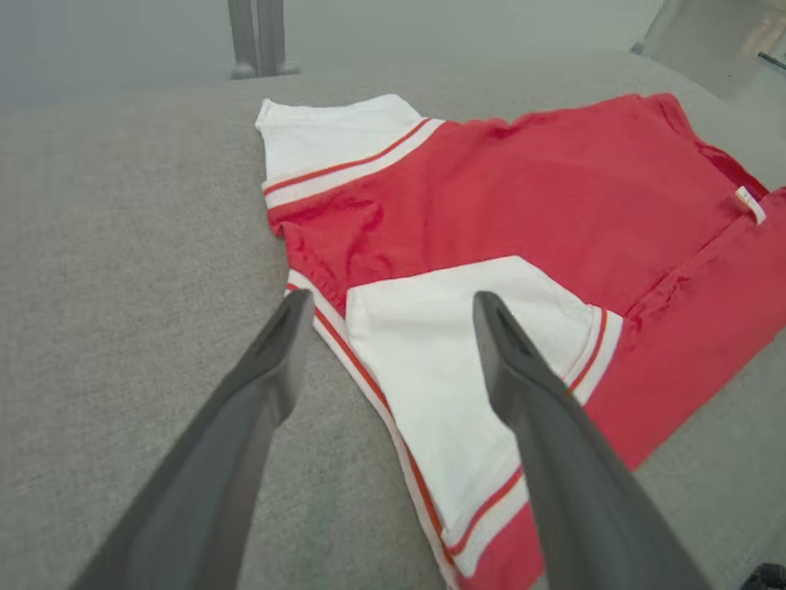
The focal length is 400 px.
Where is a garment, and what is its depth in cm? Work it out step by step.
Position in the image: (575, 210)
Opposite edges: (363, 102), (675, 427)
Size in pixels = √((675 − 363)² + (427 − 102)²) = 451 px
Real size ≈ 31.5 cm
Depth = focal length × real size / size in pixels = 400 × 31.5 / 451 = 27.9 cm
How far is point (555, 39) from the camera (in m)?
0.874
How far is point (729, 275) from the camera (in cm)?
27.6
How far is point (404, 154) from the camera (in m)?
0.287
